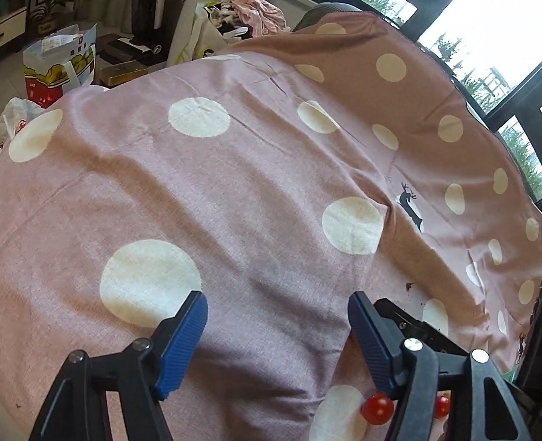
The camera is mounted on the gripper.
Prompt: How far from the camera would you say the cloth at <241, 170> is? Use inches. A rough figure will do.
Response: Looks like 9in.

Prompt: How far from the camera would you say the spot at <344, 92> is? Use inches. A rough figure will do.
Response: Looks like 17in.

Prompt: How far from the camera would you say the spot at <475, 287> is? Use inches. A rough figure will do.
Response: Looks like 11in.

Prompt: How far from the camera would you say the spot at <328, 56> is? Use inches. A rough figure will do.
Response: Looks like 17in.

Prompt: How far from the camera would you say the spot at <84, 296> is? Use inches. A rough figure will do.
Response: Looks like 5in.

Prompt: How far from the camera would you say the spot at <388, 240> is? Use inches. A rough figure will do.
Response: Looks like 10in.

